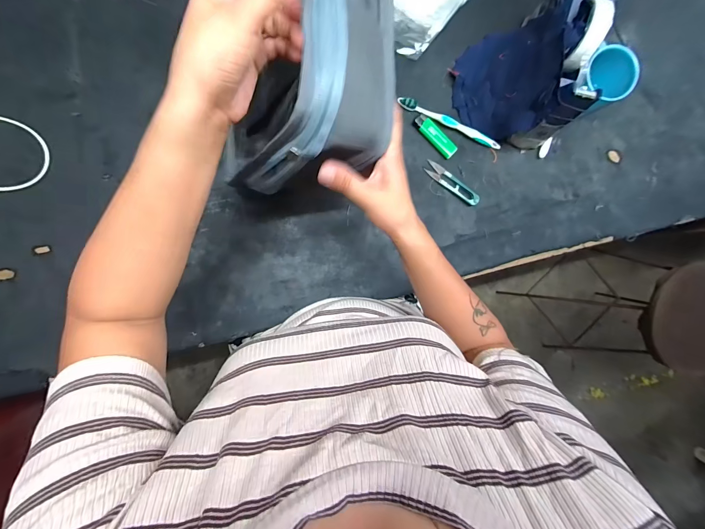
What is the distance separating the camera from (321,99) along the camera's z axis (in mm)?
228

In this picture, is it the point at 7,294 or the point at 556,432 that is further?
the point at 7,294

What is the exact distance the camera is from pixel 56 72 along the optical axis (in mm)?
407

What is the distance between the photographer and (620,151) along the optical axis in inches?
20.14

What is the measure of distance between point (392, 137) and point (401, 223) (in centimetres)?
8.2

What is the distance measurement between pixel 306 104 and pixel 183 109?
0.083 metres

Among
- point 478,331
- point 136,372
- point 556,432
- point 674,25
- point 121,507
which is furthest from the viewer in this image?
point 674,25

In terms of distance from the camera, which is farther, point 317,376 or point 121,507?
point 317,376

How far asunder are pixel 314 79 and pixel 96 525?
0.302 m

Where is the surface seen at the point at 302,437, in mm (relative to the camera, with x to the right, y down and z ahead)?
(-34, 119, 206)

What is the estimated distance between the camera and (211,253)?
17.07 inches

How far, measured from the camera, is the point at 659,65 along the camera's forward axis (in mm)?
546

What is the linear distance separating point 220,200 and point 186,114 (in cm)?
24.8

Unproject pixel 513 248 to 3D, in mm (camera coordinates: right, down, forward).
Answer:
(267, -27, 496)

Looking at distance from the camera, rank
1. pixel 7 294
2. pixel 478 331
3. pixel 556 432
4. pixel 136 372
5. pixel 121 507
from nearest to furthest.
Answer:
1. pixel 121 507
2. pixel 556 432
3. pixel 136 372
4. pixel 478 331
5. pixel 7 294

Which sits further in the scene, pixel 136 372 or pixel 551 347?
pixel 551 347

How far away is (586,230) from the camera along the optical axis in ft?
1.704

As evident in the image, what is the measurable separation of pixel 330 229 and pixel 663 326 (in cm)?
96.5

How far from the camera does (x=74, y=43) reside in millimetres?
410

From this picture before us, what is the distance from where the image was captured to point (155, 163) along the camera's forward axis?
21.4 cm

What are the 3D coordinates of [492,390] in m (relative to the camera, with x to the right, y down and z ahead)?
(0.109, 0.098, 0.233)

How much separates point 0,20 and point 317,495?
67.9cm

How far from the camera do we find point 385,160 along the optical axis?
28.7 centimetres
